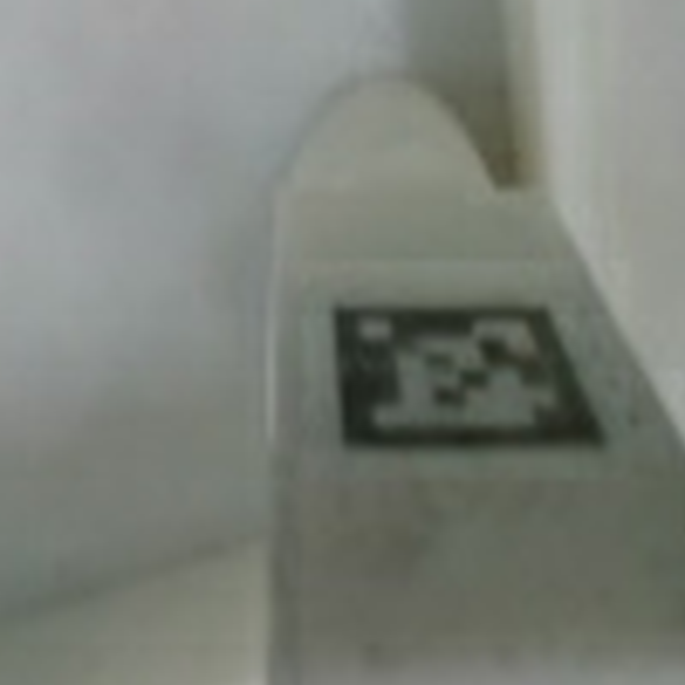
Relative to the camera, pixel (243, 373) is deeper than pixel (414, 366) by 58 mm.
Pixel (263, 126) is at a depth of 146 mm.
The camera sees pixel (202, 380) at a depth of 152 mm.
